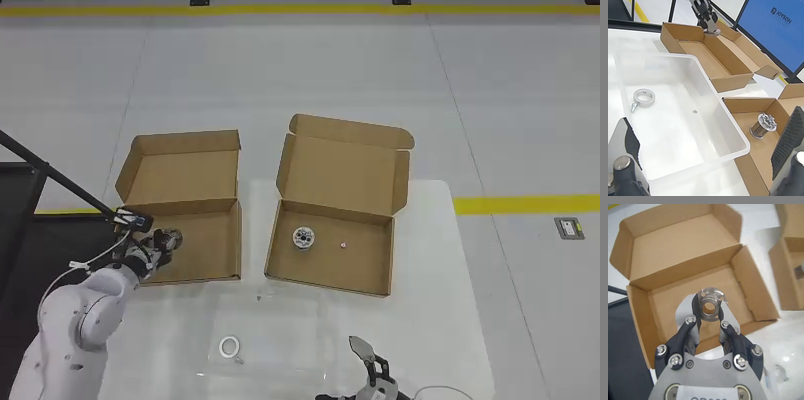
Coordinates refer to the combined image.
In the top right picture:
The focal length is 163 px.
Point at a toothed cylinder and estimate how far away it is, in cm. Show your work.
Location: (762, 124)
Endpoints: (750, 132), (773, 118)
Size in pixels = √((773 − 750)² + (132 − 118)²) = 27 px
Actual size ≈ 7.4 cm
Depth = focal length × actual size / size in pixels = 163 × 7.4 / 27 = 44.7 cm
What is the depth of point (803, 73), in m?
2.076
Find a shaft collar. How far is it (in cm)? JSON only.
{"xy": [644, 98], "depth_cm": 38.9}
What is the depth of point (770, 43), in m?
2.327
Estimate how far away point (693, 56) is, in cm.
44.8
